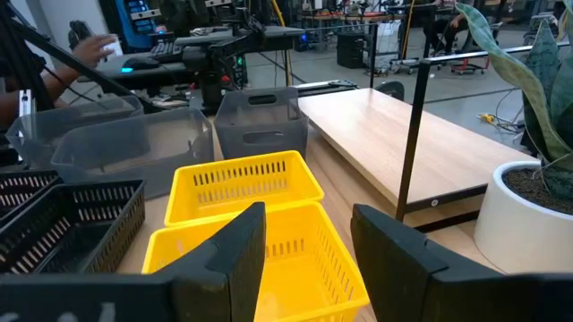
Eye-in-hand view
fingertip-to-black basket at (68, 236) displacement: left by 0.27 meters; down by 0.15 meters; forward by 0.19 meters
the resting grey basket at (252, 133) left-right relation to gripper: left
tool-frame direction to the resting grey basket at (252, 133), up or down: down
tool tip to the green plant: 0.23 meters
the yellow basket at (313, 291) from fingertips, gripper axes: right by 0.01 meters; down by 0.14 meters; forward by 0.10 meters
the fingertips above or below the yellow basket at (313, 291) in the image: above
